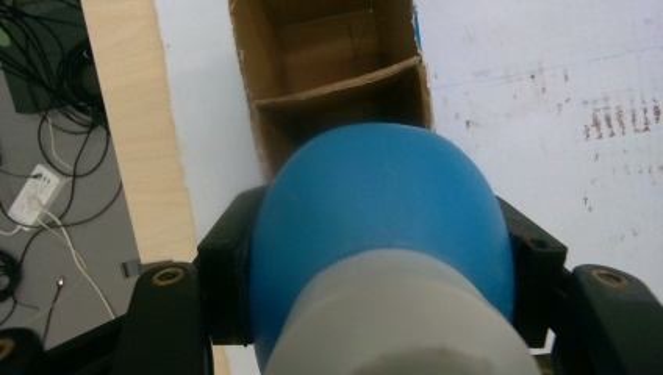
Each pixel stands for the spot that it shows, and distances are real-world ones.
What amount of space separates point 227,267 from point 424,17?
339mm

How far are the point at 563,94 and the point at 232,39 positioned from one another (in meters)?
0.34

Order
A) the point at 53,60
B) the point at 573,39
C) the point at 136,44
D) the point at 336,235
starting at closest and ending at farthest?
the point at 336,235 < the point at 573,39 < the point at 136,44 < the point at 53,60

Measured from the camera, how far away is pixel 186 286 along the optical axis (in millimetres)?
67

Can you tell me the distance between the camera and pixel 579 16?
0.32 meters

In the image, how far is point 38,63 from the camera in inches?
39.30

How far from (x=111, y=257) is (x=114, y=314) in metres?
0.20

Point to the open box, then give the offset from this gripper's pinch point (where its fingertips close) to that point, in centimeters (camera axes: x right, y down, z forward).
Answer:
[336, 71], offset (-0.5, -12.4, 22.4)

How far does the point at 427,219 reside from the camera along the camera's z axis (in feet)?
0.23

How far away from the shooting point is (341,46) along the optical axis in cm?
33.5

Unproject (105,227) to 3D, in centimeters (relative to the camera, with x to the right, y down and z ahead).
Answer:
(-73.7, 12.6, 109.8)

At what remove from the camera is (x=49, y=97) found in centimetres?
102.0

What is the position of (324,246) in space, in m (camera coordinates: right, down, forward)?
(-0.002, 0.012, 0.070)

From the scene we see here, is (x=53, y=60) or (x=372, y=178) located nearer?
(x=372, y=178)

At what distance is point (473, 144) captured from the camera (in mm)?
341

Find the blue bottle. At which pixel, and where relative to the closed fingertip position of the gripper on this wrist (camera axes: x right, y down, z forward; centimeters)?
(383, 211), offset (0.1, -0.3, -4.2)

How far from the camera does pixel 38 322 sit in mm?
1166

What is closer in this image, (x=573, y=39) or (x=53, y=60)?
(x=573, y=39)

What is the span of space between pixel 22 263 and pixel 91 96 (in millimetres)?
632
